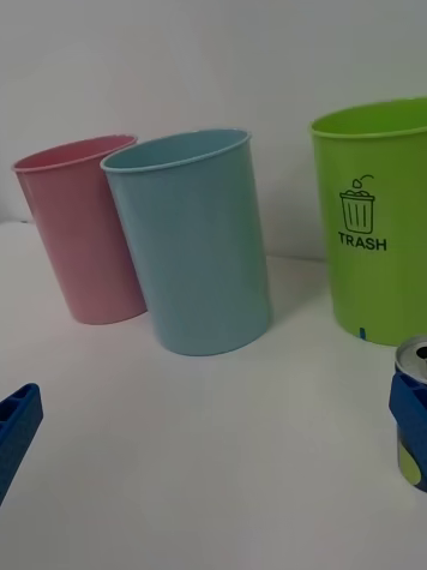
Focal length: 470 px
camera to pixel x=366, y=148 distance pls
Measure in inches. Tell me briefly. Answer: Close to 15.6 inches.
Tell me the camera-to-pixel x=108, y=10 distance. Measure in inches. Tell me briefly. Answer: I'd estimate 27.0 inches.
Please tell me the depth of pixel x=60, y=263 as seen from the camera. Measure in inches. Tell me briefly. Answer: It's 24.0 inches away.
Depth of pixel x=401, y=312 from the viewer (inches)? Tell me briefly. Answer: That's 18.4 inches.
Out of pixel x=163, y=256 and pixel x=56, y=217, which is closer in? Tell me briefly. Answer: Pixel x=163, y=256 is closer.
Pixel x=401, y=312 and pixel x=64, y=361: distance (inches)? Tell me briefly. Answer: Roughly 15.3 inches in a straight line.
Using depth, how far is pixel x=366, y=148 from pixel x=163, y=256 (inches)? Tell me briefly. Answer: Around 8.6 inches, point to point.
